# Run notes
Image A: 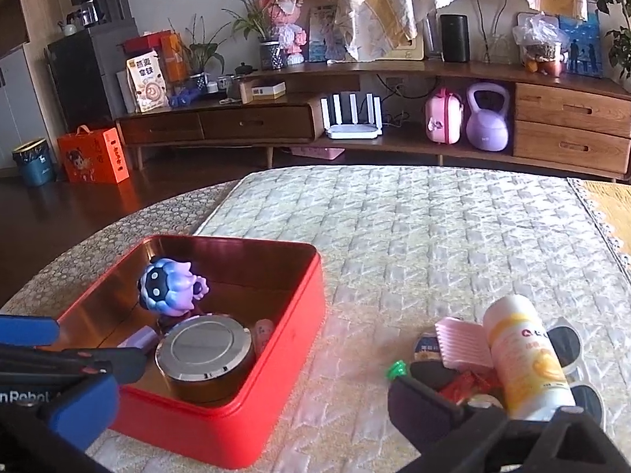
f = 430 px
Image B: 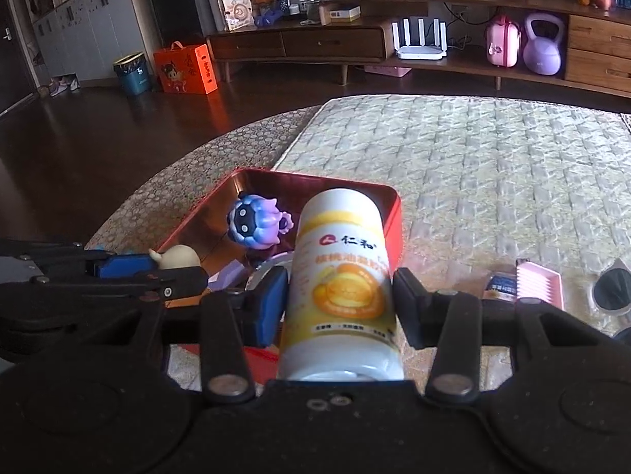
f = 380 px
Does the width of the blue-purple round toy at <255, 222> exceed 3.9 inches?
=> nope
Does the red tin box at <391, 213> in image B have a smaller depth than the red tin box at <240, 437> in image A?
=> nope
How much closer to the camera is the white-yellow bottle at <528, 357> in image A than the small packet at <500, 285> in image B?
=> 2.0 inches
